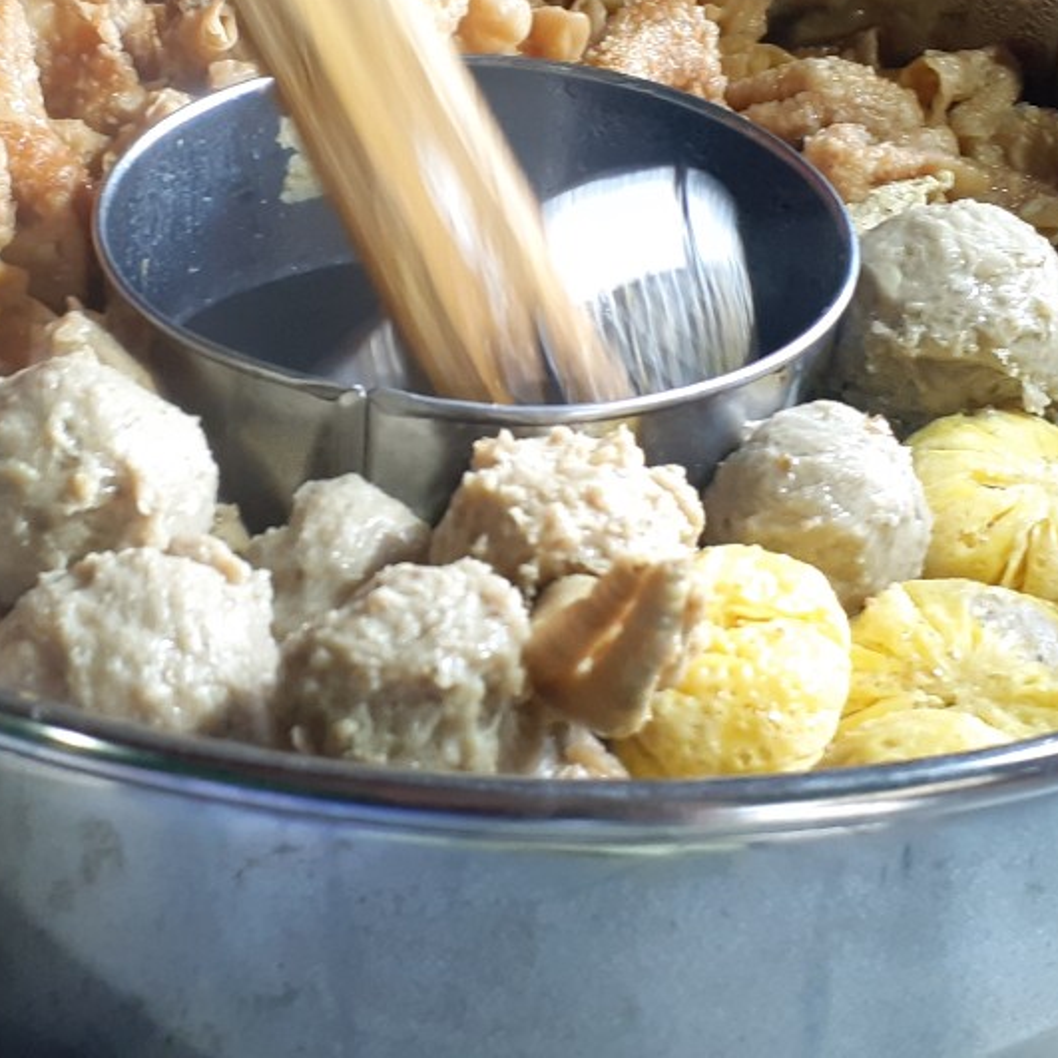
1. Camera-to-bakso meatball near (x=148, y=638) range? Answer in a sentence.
The camera is separated from the bakso meatball near (x=148, y=638) by 475 millimeters.
